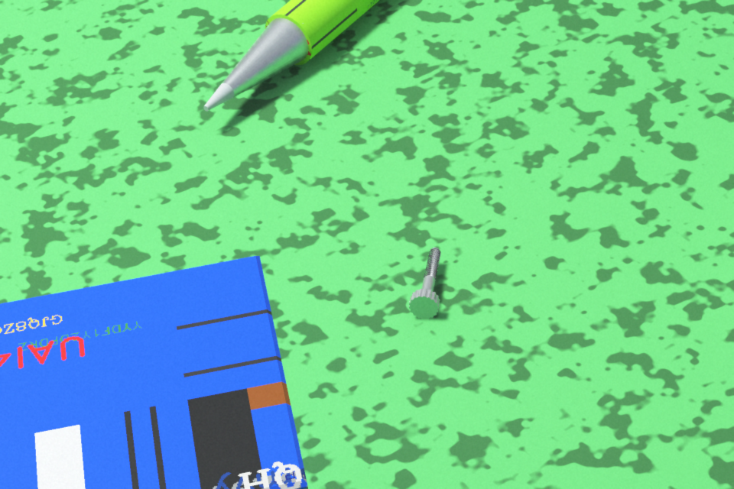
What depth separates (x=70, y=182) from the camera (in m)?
0.57

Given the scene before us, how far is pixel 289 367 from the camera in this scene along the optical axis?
0.50 metres

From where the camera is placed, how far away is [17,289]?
1.747 feet

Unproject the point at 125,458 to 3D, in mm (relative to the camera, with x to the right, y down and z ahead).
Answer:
(-43, 38, 375)

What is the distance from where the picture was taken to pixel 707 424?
0.47 m

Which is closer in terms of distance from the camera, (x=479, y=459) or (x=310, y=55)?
(x=479, y=459)

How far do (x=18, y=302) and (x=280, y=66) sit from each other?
0.626ft

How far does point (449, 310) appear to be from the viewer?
508 millimetres

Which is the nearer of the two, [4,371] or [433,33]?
[4,371]

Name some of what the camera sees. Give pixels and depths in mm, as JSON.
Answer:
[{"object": "bolt", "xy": [426, 295], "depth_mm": 502}]

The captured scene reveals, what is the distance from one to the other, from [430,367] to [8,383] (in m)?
0.13

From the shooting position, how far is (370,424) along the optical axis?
1.570 ft

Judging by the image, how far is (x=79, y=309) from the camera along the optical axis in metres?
0.41

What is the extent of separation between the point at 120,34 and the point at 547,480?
0.23 meters

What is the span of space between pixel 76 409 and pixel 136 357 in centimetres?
1.7

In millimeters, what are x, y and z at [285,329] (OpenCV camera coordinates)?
(-20, 21, 508)

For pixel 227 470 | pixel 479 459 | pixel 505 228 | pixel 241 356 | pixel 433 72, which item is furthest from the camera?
pixel 433 72

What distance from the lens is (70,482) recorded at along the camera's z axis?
0.37 m
